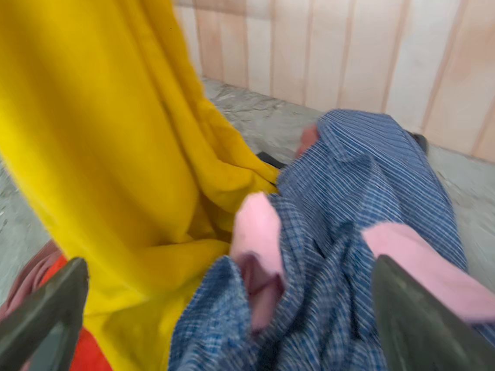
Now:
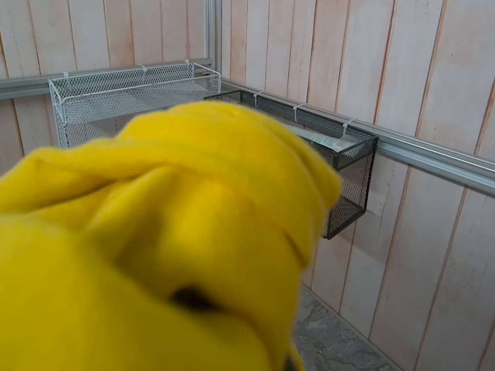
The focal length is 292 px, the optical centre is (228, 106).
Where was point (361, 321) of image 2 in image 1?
[263, 84]
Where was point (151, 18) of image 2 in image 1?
out of view
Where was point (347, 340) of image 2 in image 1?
[252, 98]
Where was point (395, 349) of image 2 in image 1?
[289, 90]
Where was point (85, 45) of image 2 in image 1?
out of view
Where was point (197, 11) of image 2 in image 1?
out of view
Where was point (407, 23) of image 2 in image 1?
out of view
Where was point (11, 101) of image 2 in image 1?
out of view
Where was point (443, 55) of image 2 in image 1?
out of view
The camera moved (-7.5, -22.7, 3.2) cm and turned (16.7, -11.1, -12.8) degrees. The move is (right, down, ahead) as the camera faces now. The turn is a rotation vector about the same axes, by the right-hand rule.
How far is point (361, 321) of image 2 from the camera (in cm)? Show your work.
Match in image 1: (263, 84)
Lens distortion: small, but non-square pixels can throw off triangulation
Depth by eye: about 57.0 cm
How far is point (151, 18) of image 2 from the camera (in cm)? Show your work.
Match in image 1: out of view, so can't triangulate
Depth by eye: about 68.9 cm
